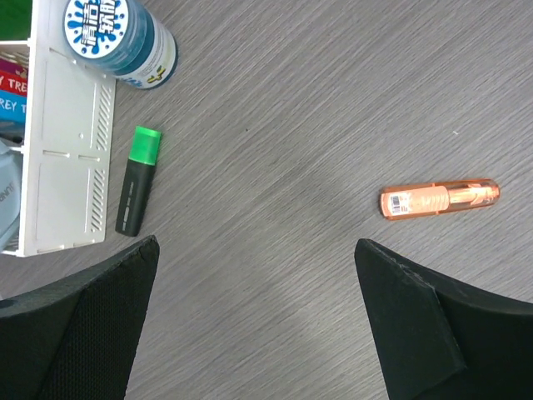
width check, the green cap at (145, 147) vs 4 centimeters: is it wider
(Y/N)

N

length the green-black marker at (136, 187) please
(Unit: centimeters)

About 10 centimeters, I think.

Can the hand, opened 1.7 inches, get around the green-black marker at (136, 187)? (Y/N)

Y

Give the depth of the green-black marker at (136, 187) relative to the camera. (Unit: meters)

0.31 meters from the camera.

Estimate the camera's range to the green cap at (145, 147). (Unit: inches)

Its depth is about 12 inches.

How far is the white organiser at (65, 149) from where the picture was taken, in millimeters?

276 millimeters, roughly.

